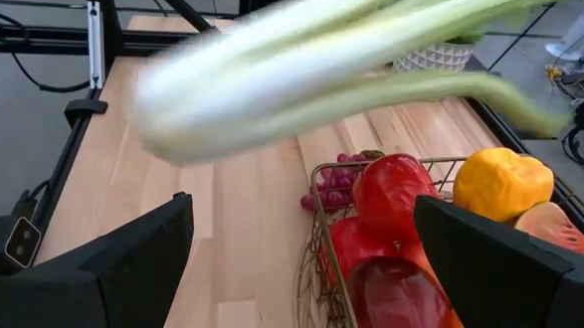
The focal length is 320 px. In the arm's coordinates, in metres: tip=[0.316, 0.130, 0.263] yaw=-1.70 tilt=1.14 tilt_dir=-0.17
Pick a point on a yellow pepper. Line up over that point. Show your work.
Yellow pepper: at (501, 181)
Spot straight below the gripper: below the image
Offset right in the image ≈ 0.216 m
Offset up in the image ≈ 0.135 m
Image right, in the arm's axes = (cos(yaw), sin(yaw)) = (cos(-1.70), sin(-1.70)) = (-0.129, -0.992)
Image up, in the arm's axes = (-sin(yaw), cos(yaw)) = (0.992, -0.129)
Move = offset right × image right + offset up × image up = 0.216 × (-0.129, -0.992) + 0.135 × (0.992, -0.129) = (0.106, -0.232) m
New position = tip + move = (0.316, 0.130) + (0.106, -0.232) = (0.422, -0.102) m
Length of the move = √(0.106² + (-0.232)²) = 0.255 m
Lined up to begin with (within 0.02 m)? 0.255 ≥ 0.02, so no
